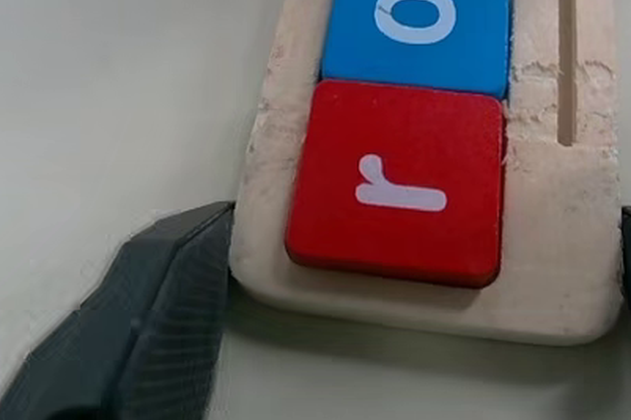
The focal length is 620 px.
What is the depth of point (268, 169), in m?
0.10
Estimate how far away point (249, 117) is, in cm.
11.3
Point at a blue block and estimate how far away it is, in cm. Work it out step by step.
Position in the image: (419, 18)
Endpoints: (332, 6), (508, 27)
Size in pixels = sqrt((508 - 332)**2 + (27 - 6)**2) = 177 px
Real size ~ 3.1 cm
Distance from the camera = focal length * real size / size in pixels = 620 * 3.1 / 177 = 10.9 cm
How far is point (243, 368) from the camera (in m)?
0.09
